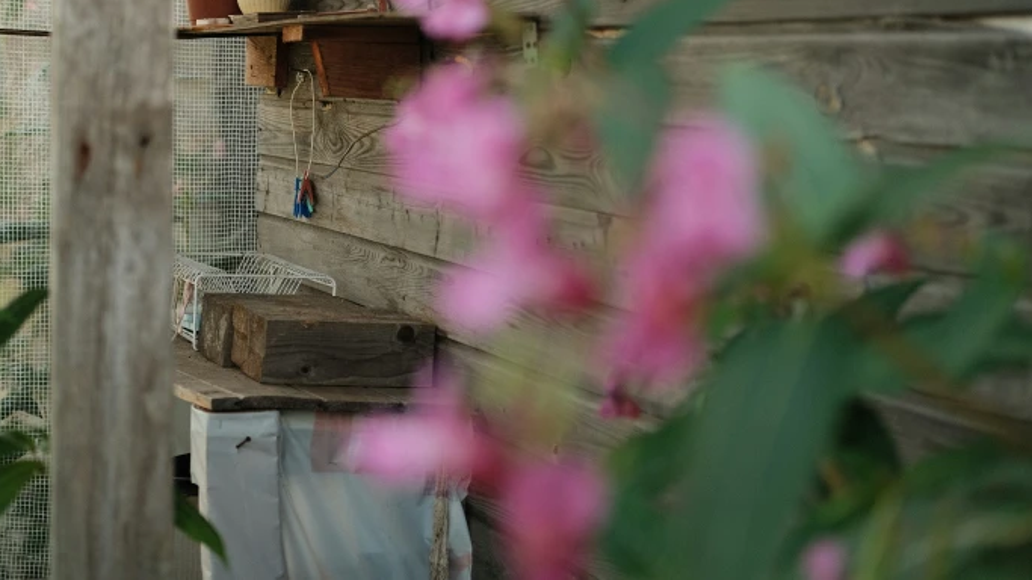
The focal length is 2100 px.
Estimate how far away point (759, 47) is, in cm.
311.3
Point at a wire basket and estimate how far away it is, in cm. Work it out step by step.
Position in the image: (233, 283)
Edge pixels: (173, 296), (331, 277)
Size in pixels = √((331 − 173)² + (296 − 277)²) = 159 px
Actual size ≈ 32.6 cm
Depth = focal length × actual size ÷ size in pixels = 2100 × 32.6 ÷ 159 = 430.6 cm
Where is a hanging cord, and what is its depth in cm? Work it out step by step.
Position in the image: (293, 123)
Edge pixels: (304, 175), (305, 71)
Size in pixels = √((305 − 304)² + (175 − 71)²) = 104 px
Actual size ≈ 21.5 cm
Depth = focal length × actual size ÷ size in pixels = 2100 × 21.5 ÷ 104 = 434.1 cm
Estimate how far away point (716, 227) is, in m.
1.961
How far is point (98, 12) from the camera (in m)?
2.538
